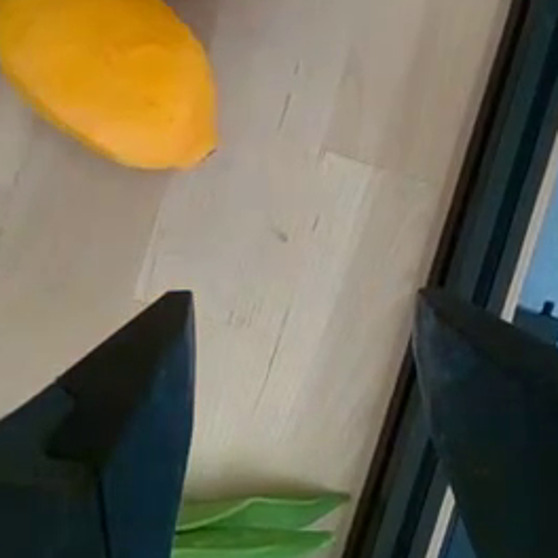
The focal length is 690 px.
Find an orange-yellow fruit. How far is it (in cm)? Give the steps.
Pixel: (96, 49)
Edge pixels: (45, 116), (160, 1)
Apparent size = √((160 - 45)² + (116 - 1)²) = 163 px
True size ≈ 4.6 cm
Distance = focal length × true size / apparent size = 690 × 4.6 / 163 = 19.5 cm
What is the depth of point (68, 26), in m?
0.186
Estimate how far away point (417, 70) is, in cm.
24.4
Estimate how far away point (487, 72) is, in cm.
24.8
